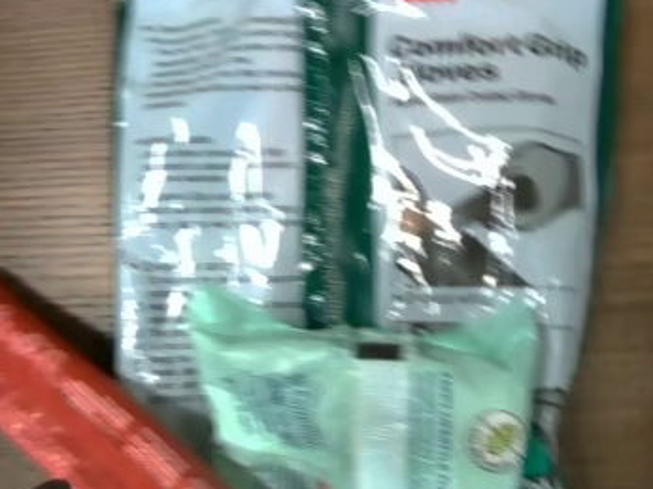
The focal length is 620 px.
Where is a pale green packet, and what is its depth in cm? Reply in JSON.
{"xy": [382, 412], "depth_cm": 12.7}
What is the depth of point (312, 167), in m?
0.160
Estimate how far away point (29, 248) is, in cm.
17.9
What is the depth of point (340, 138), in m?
0.159
